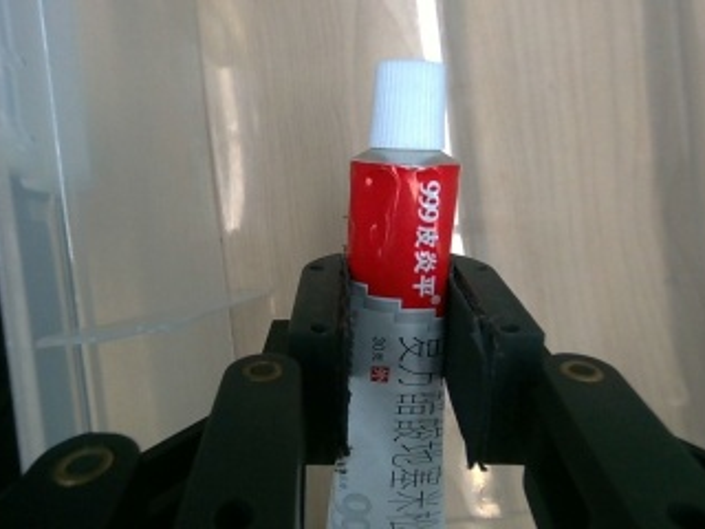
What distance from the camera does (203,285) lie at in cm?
17.7

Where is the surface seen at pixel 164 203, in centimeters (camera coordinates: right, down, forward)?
(-7.0, -2.2, 17.6)

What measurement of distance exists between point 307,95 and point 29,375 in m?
0.146

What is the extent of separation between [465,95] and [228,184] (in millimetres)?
93

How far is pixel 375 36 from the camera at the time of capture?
0.174 m

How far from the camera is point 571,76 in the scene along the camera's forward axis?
0.571 feet

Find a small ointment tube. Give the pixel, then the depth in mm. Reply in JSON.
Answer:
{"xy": [402, 236], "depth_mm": 92}

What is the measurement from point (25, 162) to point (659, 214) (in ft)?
0.772

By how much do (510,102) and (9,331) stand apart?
203mm

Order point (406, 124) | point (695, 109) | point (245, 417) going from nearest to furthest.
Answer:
point (245, 417) → point (406, 124) → point (695, 109)

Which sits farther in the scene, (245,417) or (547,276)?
(547,276)

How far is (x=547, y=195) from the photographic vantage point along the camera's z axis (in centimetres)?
17.6

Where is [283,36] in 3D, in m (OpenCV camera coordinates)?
(-0.025, -0.083, 0.174)

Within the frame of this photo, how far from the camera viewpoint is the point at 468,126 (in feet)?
0.574

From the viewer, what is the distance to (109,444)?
6.2 cm

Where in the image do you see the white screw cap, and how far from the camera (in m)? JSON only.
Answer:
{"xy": [408, 104], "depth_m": 0.093}

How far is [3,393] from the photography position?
17.7cm

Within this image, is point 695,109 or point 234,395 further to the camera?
point 695,109

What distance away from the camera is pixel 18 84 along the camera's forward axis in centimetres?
17.5
